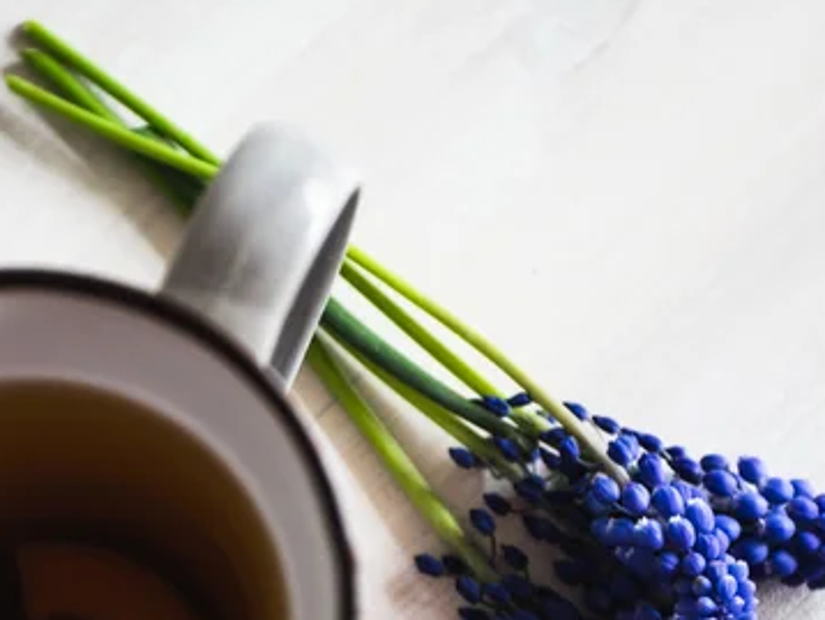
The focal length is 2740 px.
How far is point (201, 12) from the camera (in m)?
0.42
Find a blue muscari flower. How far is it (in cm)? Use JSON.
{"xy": [750, 508], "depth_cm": 40.7}
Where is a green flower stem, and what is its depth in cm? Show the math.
Position in the image: (358, 270)
Endpoints: (21, 31), (621, 473)
Apparent size = √((621 - 21)² + (473 - 31)²) = 745 px
True size ≈ 11.2 cm
Distance from the camera = focal length · true size / apparent size = 2740 · 11.2 / 745 = 41.2 cm
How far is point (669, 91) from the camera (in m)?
0.43
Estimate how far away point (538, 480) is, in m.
0.41
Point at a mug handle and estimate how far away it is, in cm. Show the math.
Position in the image: (268, 245)
Endpoints: (245, 346), (293, 127)
Apparent size = √((293 - 245)² + (346 - 127)²) = 224 px
True size ≈ 2.8 cm
Distance from the camera = focal length · true size / apparent size = 2740 · 2.8 / 224 = 34.2 cm
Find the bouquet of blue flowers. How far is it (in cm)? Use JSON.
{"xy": [554, 508], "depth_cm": 40.8}
